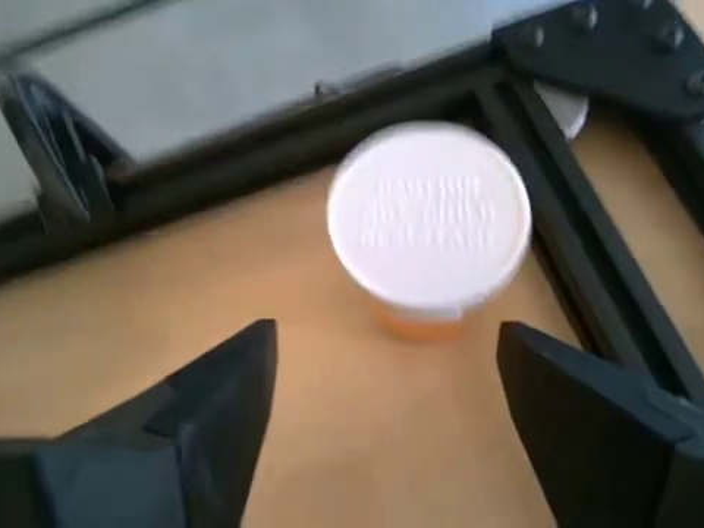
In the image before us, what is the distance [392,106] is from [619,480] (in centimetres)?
13.9

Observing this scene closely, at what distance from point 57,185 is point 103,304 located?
47 mm

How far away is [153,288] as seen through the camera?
0.180 metres

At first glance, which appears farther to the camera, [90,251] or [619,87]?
[90,251]

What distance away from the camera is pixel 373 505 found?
148mm

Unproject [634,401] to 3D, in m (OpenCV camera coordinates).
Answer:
(0.040, 0.019, 0.068)

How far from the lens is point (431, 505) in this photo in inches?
5.74

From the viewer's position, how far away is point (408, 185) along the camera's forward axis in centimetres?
11.0

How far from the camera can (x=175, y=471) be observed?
0.056 m

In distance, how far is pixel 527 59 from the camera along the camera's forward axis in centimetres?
16.7

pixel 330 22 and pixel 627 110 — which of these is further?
pixel 330 22

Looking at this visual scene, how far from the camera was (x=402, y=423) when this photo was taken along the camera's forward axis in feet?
0.508

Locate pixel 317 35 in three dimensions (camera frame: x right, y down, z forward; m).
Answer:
(-0.087, -0.572, 1.175)

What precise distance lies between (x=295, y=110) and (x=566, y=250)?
10.6 centimetres

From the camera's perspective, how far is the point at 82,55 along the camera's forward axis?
123.4cm

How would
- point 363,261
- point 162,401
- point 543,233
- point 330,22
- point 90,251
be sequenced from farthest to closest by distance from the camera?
point 330,22
point 90,251
point 543,233
point 363,261
point 162,401

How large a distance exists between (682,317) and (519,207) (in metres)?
0.094

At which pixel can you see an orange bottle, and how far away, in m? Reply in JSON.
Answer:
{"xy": [430, 228], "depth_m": 0.106}
